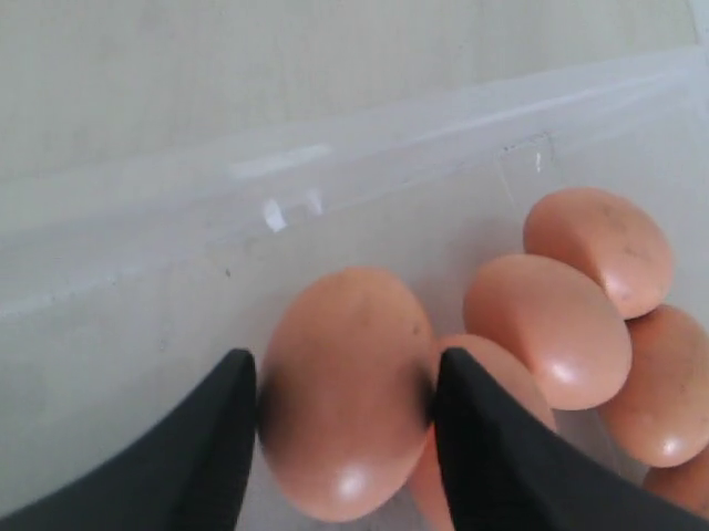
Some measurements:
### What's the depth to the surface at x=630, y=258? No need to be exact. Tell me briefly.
Relative to the camera, the surface at x=630, y=258 sits at a depth of 19 cm.

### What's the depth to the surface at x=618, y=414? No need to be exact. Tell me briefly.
Relative to the camera, the surface at x=618, y=414 sits at a depth of 20 cm.

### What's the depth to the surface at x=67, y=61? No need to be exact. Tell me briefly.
Relative to the camera, the surface at x=67, y=61 sits at a depth of 14 cm.

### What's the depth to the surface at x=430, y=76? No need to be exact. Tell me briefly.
Relative to the camera, the surface at x=430, y=76 sits at a depth of 22 cm.

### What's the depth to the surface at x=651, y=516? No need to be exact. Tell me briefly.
Relative to the camera, the surface at x=651, y=516 sits at a depth of 6 cm.

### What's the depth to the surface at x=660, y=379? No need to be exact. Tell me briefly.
Relative to the camera, the surface at x=660, y=379 sits at a depth of 19 cm.

